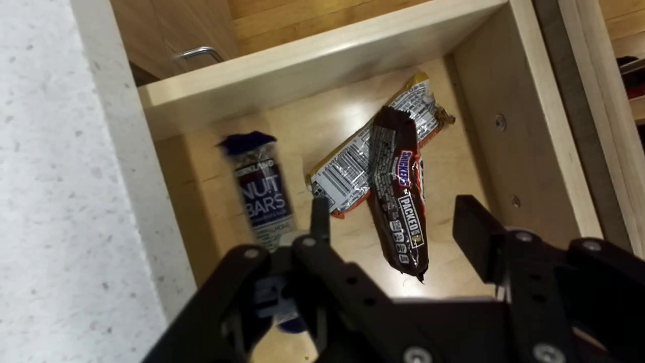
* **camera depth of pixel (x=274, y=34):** 0.991 m.
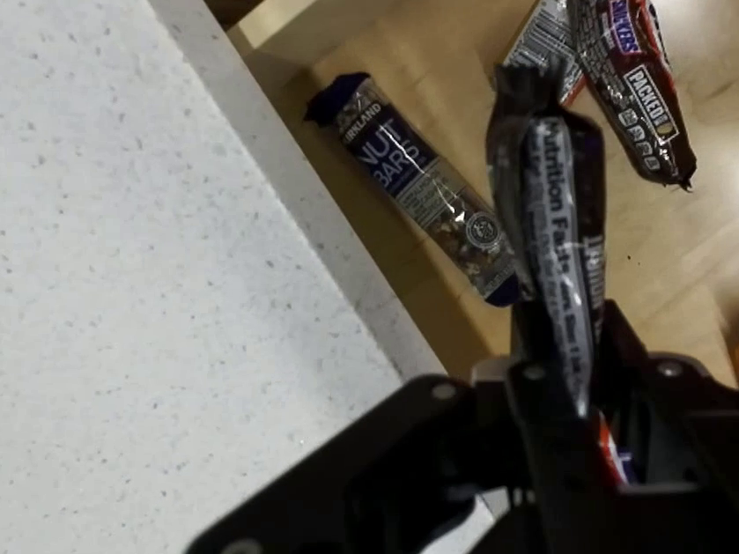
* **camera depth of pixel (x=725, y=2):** 0.289 m.
